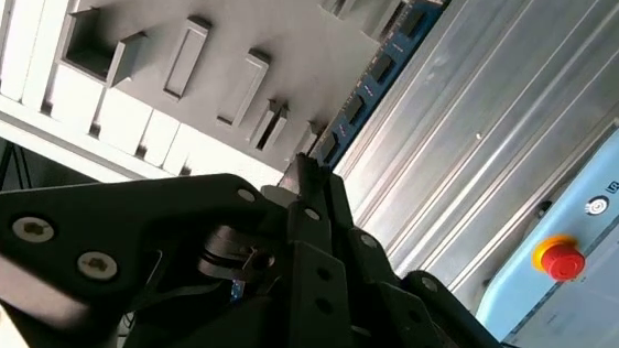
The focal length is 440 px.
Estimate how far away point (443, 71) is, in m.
0.324
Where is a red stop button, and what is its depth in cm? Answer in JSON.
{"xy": [560, 258], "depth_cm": 34.0}
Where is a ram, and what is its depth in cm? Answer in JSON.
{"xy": [389, 62], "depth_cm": 16.1}
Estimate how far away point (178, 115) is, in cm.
33.8
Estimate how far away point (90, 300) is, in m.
0.070
